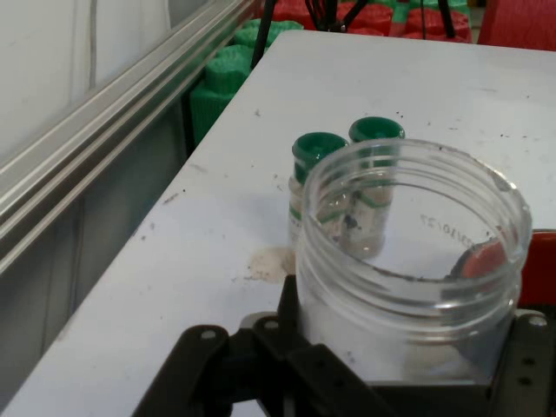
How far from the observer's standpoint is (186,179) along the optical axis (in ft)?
1.596

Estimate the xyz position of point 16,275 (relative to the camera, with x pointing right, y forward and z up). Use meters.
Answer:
(-0.294, 0.595, -0.075)

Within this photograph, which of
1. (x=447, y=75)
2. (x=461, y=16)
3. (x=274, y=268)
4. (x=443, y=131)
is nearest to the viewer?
(x=274, y=268)

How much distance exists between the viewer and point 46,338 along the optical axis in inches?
26.55

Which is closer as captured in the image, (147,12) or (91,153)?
(91,153)

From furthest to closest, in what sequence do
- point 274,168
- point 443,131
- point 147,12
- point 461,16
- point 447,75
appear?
point 461,16, point 147,12, point 447,75, point 443,131, point 274,168

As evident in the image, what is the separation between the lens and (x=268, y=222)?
0.435 m

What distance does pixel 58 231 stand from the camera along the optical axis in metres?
0.661

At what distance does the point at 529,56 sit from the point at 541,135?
240mm

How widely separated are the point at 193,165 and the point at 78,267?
31.2cm

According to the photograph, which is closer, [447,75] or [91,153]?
[91,153]

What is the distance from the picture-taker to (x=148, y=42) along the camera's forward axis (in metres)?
0.843

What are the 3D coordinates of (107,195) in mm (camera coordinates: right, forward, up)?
(-249, 771, 20)

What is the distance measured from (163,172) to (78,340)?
0.649 metres

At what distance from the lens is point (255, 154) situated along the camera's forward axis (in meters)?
0.525

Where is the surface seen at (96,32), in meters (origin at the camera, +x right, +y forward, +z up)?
(-0.241, 0.705, 0.235)

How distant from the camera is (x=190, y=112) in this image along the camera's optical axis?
0.884 m

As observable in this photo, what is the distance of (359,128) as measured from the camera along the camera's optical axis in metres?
0.348

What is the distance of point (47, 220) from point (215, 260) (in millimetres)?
217

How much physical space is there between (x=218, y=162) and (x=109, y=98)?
0.227m

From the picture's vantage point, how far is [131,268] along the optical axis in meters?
0.389

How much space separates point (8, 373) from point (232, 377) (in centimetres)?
58.0

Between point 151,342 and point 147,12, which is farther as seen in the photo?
point 147,12
